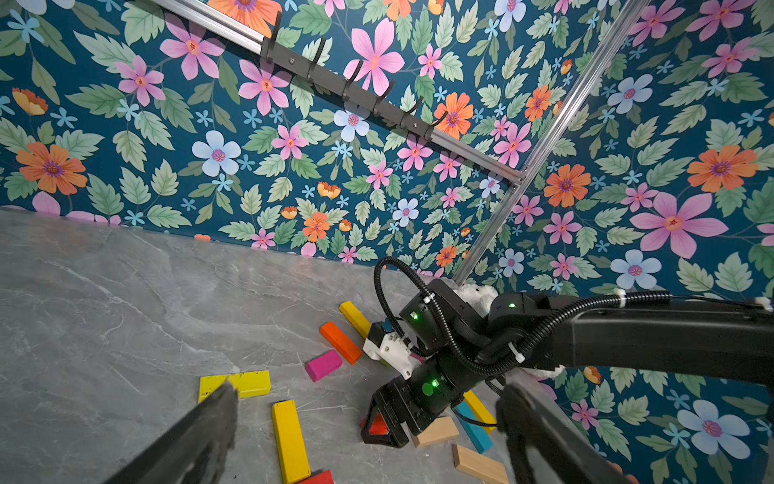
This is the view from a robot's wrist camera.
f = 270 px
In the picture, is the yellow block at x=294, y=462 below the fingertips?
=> Yes.
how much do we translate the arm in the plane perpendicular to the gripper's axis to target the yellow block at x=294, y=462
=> Shift it 9.6 centimetres left and 28.1 centimetres down.
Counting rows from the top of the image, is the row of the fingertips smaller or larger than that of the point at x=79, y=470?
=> The row number is smaller for the fingertips.
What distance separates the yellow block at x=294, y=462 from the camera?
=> Roughly 32.7 centimetres from the viewpoint.
